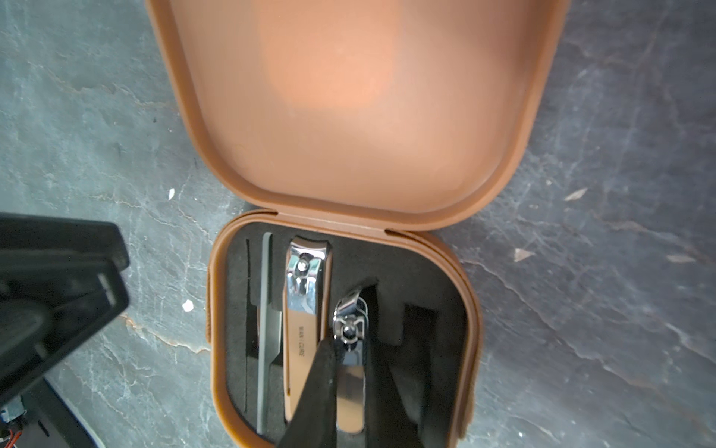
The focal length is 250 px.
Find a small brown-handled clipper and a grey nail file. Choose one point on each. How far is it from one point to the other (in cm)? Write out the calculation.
Small brown-handled clipper: at (309, 254), depth ≈ 9.6 cm
Grey nail file: at (269, 316), depth ≈ 10.9 cm
Gap across the image ≈ 3.3 cm
Depth gap = 10.9 − 9.6 = 1.3 cm
Straight-line distance = √(gap across the image² + depth gap²) = √(3.3² + 1.3²) = 3.5 cm
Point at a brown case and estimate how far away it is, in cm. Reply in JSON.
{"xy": [359, 112], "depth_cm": 8.4}
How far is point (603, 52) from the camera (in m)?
0.08
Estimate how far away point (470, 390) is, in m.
0.09
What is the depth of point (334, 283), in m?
0.10
